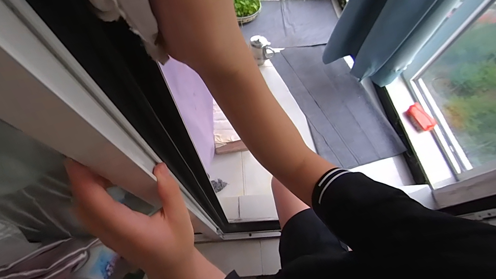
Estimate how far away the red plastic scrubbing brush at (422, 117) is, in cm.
100.8
